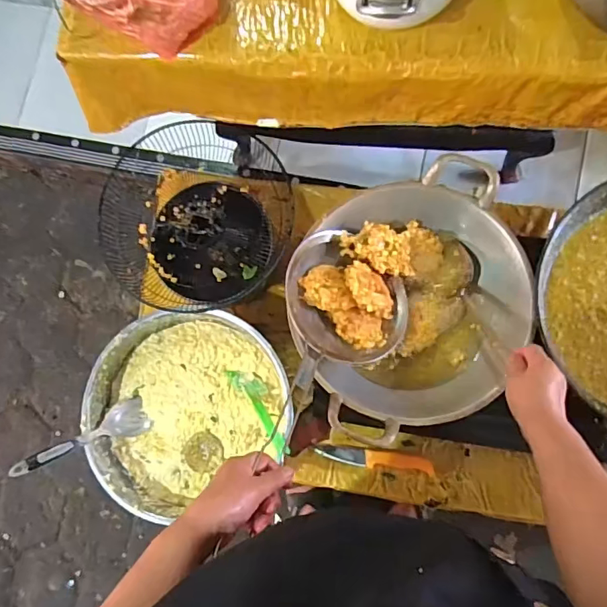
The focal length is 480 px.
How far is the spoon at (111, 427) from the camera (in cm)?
86.2
